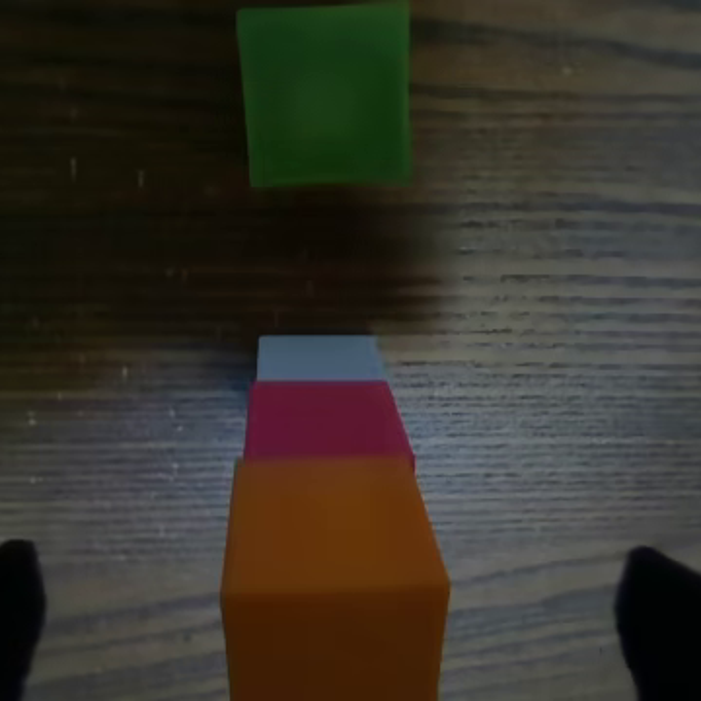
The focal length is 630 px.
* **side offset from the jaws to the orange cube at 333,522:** right by 0.2 centimetres
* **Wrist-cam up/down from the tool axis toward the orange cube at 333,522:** up
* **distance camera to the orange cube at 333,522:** 7.9 centimetres
